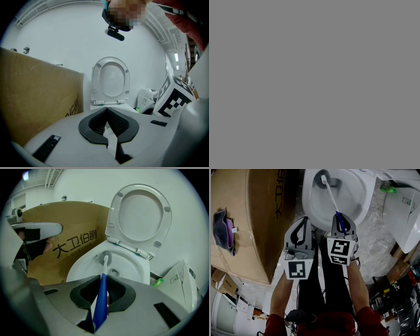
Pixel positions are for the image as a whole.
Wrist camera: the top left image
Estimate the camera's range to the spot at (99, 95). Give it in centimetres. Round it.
36 cm
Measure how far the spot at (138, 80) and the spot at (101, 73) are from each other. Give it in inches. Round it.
28 in
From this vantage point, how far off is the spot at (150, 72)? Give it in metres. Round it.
0.83 m
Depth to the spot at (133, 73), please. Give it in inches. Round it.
28 in
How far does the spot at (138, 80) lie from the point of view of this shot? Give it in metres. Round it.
0.76 m
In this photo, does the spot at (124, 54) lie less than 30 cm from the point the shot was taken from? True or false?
false
